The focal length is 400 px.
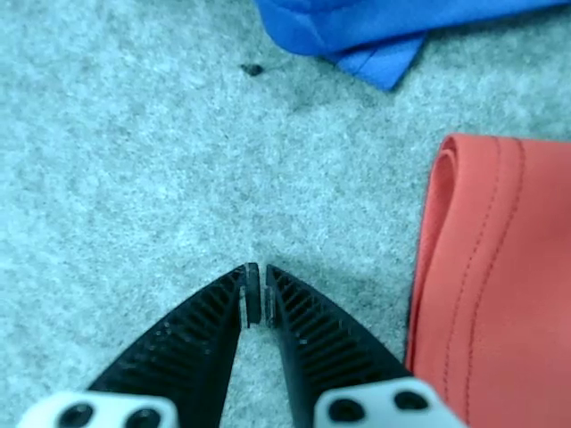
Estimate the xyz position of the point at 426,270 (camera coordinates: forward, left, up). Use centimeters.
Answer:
(11.6, -4.3, -1.7)

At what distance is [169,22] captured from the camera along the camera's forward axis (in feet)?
0.40

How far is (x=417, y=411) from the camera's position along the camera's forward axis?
74 millimetres

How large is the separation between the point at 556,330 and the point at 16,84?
176mm

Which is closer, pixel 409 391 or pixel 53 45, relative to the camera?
pixel 409 391

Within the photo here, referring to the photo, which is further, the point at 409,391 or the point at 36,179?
the point at 36,179

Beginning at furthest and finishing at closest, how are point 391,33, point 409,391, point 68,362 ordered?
point 68,362
point 391,33
point 409,391

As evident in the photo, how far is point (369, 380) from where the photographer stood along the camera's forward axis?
8.2cm

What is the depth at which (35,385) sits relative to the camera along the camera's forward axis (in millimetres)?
135

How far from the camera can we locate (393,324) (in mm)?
123

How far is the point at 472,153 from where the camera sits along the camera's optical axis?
4.16 inches

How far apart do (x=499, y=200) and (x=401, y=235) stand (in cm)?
2.7

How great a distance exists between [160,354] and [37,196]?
0.07m

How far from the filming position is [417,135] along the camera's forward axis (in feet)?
0.39

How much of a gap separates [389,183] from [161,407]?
84mm

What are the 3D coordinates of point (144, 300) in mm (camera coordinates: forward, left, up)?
(129, 42, -29)

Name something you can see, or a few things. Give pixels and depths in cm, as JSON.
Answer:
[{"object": "blue shirt", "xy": [383, 27], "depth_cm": 10.3}]

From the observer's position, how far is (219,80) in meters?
0.12
